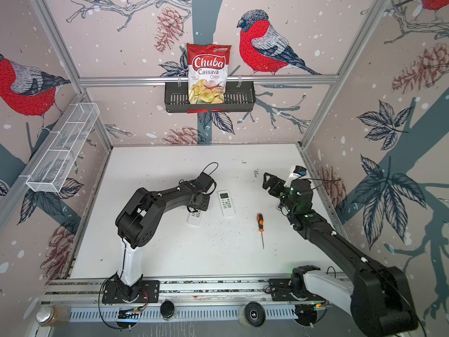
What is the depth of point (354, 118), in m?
0.870
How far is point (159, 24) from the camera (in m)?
0.808
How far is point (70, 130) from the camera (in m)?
0.869
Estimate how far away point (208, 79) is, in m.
0.869
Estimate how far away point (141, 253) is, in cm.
59.5
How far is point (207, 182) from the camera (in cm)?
80.4
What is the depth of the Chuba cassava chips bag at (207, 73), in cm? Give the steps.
Edge pixels: (188, 73), (226, 73)
Real size ≈ 16.6 cm
Size in the image = 226 - 188 = 38 px
Focal length ≈ 200 px
Depth = focal length * real size / size in the image = 200 * 16.6 / 38 = 87.4 cm
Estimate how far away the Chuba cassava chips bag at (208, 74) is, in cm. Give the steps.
Edge pixels: (208, 44), (208, 103)
Real size ≈ 23.4 cm
Size in the image = 103 - 44 = 59 px
Depth = focal length * real size / size in the image = 200 * 23.4 / 59 = 79.3 cm
